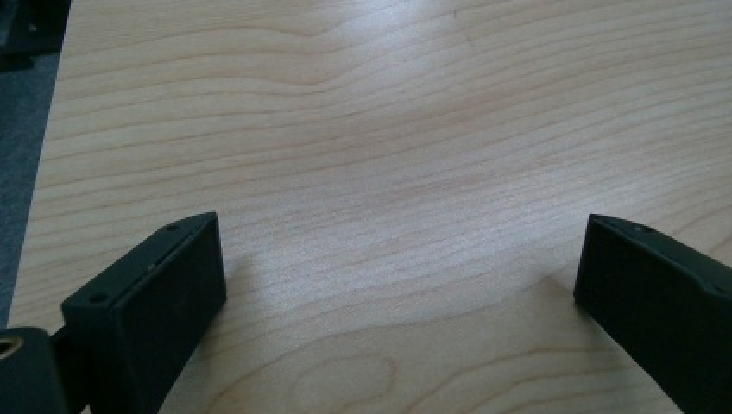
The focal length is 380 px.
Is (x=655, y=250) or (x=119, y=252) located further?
(x=119, y=252)

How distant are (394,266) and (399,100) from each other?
59 millimetres

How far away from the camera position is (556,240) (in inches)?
4.19

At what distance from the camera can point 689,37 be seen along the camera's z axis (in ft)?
0.467

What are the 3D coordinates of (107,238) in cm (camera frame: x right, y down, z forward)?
(-7.4, 0.9, 10.7)

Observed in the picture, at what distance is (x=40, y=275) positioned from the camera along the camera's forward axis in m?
0.102

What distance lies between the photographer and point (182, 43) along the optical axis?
0.141m

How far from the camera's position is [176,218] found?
0.110m

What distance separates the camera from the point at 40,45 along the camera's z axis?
1.073m

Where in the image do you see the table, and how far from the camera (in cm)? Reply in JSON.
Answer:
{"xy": [389, 173], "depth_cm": 11.6}

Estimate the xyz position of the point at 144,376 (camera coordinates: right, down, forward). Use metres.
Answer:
(-0.036, 0.028, 0.061)

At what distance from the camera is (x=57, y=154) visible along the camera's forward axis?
120mm

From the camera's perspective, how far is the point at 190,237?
0.249ft

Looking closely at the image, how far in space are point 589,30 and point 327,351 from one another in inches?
5.95

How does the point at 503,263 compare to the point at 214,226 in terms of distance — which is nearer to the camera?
the point at 214,226

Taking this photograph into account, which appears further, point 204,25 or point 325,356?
point 204,25

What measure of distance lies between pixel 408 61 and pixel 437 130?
0.105 ft

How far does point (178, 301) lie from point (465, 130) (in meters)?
0.096
